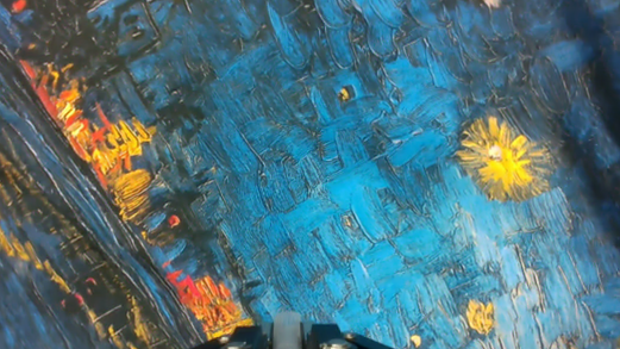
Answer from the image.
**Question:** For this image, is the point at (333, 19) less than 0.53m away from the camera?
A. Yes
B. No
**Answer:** A

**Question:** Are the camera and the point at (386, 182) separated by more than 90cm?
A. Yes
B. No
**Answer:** B

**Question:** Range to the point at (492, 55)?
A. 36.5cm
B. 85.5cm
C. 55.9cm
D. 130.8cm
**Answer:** A

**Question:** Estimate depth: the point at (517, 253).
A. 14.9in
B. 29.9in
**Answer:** A

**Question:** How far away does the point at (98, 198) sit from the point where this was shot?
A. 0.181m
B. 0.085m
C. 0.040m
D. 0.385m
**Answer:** D

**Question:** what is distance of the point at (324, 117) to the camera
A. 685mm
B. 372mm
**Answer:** B

